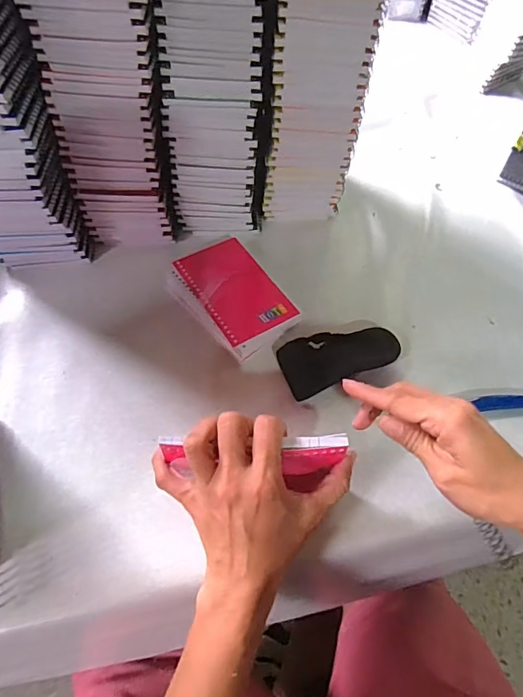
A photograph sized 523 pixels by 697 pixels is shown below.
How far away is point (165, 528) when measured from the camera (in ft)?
1.18

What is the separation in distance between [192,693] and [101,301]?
0.34m

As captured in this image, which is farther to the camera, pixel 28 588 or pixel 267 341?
pixel 267 341

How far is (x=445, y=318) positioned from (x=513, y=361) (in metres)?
0.08

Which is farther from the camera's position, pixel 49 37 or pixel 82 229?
pixel 82 229

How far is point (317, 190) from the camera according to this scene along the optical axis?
0.51 meters

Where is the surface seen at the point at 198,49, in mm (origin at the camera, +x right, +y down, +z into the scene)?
(-55, -259, 368)

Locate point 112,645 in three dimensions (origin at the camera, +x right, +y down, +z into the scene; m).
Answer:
(-0.152, 0.304, 0.499)

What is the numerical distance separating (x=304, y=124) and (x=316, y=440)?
315mm

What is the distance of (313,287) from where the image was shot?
495 millimetres

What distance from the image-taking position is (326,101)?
0.41 m

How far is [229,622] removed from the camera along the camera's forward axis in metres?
0.30

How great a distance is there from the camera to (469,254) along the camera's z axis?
542mm

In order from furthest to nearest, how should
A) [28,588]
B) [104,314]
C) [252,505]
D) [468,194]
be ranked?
[468,194], [104,314], [28,588], [252,505]

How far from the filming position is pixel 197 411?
0.41 metres

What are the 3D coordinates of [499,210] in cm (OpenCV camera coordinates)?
(32.6, -19.0, 57.5)

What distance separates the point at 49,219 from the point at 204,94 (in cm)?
19.2

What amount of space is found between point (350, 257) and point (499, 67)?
0.51 metres

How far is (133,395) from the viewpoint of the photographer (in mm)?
418

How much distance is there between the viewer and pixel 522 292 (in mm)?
503

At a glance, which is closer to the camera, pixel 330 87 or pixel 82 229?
pixel 330 87

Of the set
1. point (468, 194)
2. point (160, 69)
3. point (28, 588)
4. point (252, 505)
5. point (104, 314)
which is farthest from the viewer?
point (468, 194)

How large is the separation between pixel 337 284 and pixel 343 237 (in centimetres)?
8.2
